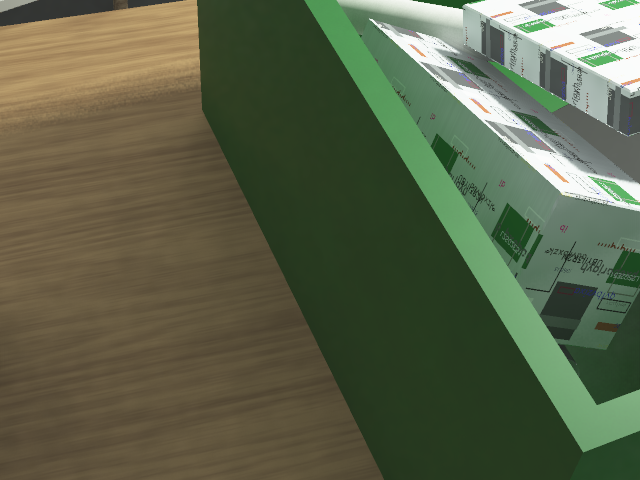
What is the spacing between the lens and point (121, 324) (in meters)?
0.66

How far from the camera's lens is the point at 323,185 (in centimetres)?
55.6

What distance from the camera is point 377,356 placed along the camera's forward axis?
0.55 metres

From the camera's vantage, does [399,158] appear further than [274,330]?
No

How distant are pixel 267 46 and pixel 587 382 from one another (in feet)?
0.86

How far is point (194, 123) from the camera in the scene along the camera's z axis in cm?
75.8

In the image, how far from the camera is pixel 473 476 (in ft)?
1.55

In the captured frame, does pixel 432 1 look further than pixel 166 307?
Yes

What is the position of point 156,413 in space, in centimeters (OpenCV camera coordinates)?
(-9.0, 9.5, 62.1)

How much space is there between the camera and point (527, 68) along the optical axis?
552 mm

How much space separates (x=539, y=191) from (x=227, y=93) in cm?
27.4

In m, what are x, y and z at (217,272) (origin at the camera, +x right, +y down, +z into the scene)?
(-0.062, 0.020, 0.682)

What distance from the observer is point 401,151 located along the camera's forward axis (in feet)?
1.48

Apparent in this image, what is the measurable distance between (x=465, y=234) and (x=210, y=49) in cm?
31.7

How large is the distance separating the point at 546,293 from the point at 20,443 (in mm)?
298

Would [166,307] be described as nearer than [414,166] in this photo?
No

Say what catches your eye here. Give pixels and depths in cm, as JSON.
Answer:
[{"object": "box", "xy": [524, 183], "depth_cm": 47.4}]

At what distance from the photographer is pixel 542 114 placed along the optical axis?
0.56 metres
